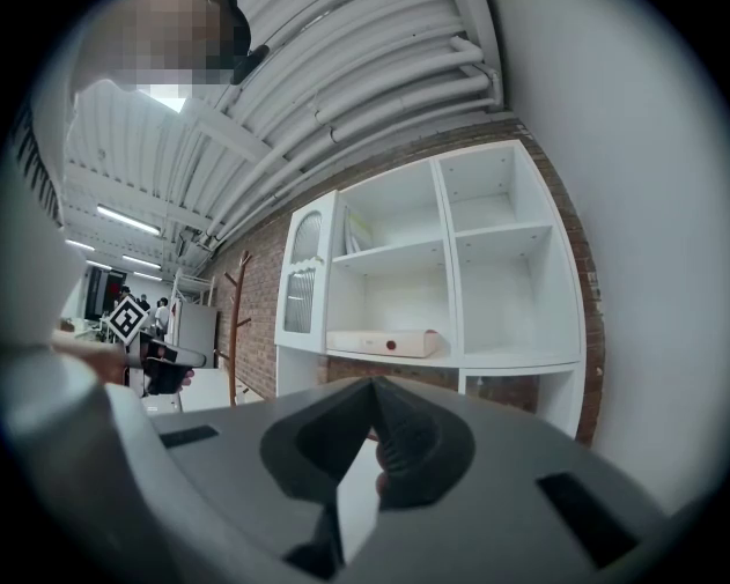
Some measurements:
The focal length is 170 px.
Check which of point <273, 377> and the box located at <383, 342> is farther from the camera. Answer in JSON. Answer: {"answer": "point <273, 377>"}
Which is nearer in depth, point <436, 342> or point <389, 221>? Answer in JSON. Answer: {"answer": "point <436, 342>"}
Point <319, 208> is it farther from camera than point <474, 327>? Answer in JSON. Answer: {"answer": true}
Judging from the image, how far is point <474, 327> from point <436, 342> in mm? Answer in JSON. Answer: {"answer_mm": 170}
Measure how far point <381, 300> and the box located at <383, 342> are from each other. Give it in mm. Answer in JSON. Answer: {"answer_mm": 318}
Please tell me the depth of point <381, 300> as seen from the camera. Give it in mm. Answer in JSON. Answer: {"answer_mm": 755}
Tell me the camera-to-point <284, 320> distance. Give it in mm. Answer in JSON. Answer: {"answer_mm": 693}
